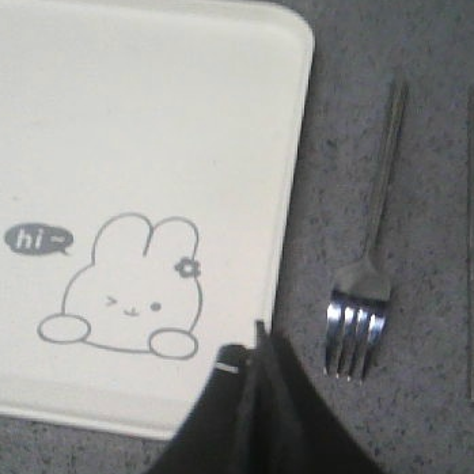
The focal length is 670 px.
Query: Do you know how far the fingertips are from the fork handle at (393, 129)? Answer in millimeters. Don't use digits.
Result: two hundred forty-nine millimetres
